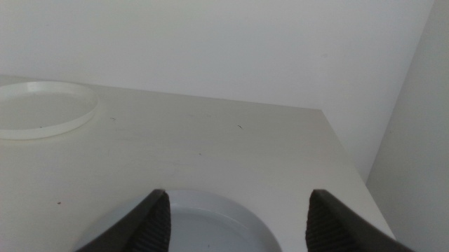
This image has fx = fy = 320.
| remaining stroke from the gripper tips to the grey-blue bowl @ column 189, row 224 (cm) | 17.2 |
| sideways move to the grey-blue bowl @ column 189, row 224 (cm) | 4.3 to the left |
